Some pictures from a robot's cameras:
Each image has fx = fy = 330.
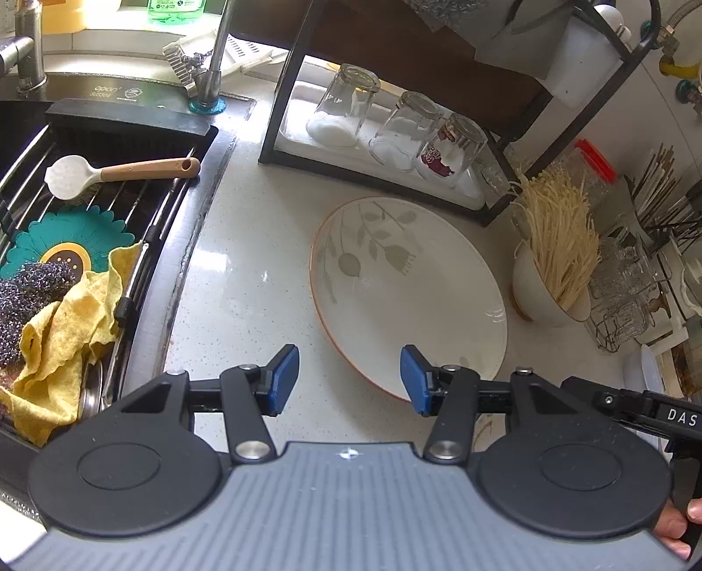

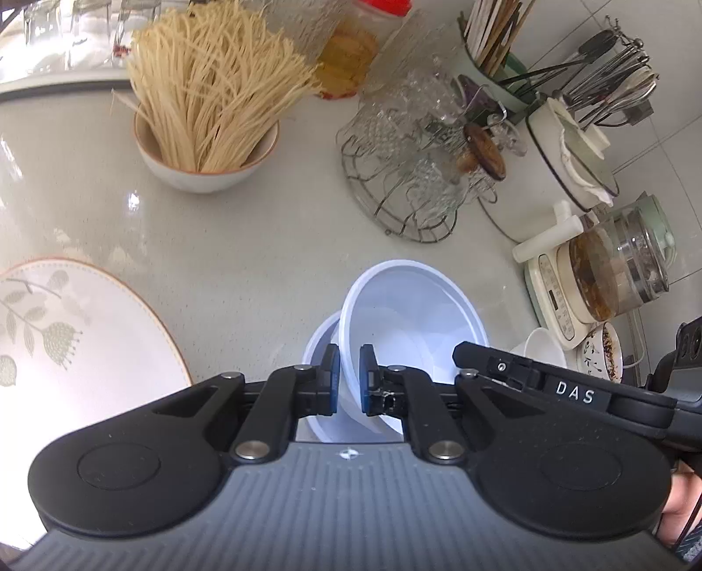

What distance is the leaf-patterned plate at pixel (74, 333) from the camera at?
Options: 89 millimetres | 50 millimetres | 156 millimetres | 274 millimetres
156 millimetres
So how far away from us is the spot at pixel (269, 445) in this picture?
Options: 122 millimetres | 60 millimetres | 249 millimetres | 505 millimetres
60 millimetres
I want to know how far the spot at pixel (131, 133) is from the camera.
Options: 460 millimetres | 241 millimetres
241 millimetres
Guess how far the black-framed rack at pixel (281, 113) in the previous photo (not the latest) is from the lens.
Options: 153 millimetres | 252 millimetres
252 millimetres
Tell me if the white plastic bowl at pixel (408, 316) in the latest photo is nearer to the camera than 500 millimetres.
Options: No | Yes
Yes
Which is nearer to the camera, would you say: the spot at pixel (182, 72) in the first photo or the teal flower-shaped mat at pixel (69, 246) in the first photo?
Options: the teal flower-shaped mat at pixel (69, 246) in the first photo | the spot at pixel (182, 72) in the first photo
the teal flower-shaped mat at pixel (69, 246) in the first photo
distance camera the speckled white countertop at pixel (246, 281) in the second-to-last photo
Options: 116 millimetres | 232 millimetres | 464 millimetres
232 millimetres
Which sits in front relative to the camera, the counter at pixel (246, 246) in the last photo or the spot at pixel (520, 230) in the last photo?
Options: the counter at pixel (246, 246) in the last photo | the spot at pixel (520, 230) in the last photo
the counter at pixel (246, 246) in the last photo
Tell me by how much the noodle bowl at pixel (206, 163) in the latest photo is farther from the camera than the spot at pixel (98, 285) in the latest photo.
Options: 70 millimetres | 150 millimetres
70 millimetres
